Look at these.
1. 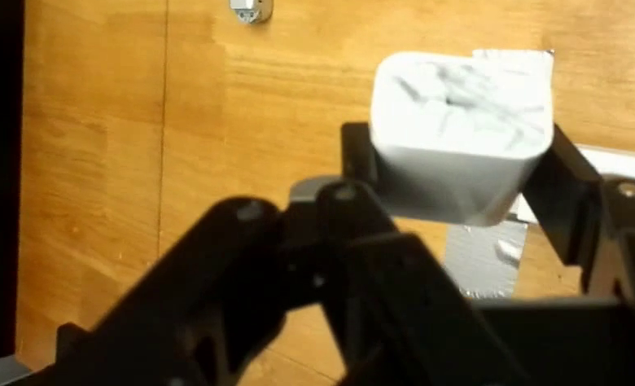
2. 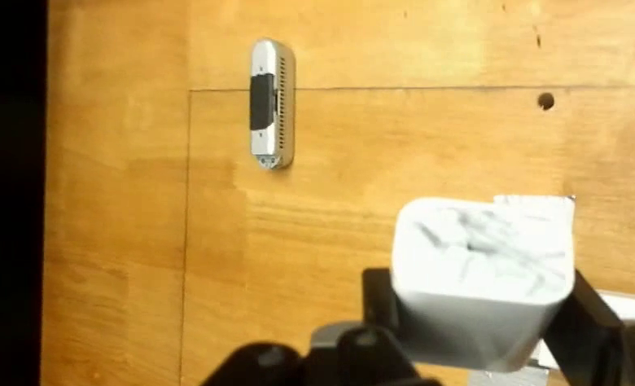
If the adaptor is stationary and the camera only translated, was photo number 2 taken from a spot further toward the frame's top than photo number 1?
yes

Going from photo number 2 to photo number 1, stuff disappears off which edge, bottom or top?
top

